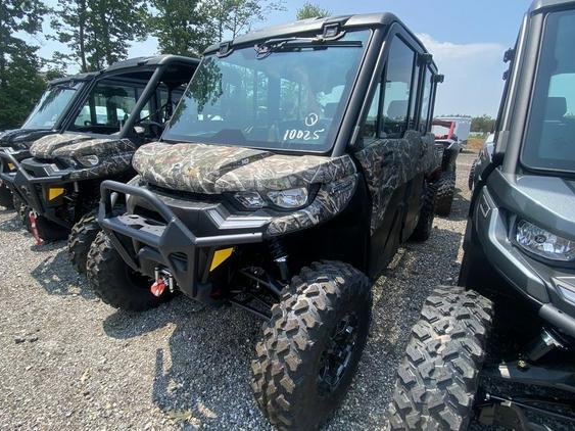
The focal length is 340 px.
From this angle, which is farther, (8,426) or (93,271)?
(93,271)

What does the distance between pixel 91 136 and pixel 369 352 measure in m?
4.23

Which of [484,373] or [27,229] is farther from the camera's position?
[27,229]

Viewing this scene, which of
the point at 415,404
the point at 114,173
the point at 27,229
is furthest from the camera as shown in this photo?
the point at 27,229

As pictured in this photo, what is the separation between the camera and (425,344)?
5.29ft

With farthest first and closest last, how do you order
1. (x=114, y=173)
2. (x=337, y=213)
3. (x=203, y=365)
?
1. (x=114, y=173)
2. (x=203, y=365)
3. (x=337, y=213)

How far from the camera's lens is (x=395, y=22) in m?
2.48

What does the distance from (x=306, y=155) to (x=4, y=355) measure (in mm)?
2903

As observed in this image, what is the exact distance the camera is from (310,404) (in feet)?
6.11

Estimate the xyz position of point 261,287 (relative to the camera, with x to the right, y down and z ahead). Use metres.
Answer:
(-0.19, 0.54, 2.55)

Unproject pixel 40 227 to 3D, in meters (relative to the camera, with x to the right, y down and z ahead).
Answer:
(-3.63, 0.17, 4.97)

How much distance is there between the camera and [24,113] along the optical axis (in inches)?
903

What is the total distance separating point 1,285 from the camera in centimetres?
391

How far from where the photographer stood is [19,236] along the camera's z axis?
18.0 feet

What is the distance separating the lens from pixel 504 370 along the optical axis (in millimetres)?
1585

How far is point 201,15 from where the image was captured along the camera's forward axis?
18.8 m

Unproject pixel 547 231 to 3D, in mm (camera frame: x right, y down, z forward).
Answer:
(1087, 66, 1406)

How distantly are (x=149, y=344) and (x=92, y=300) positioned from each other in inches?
46.8

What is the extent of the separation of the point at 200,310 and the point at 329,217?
73.7 inches

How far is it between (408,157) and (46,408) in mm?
3399

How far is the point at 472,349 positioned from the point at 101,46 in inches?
1162

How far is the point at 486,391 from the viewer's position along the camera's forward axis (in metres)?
1.61
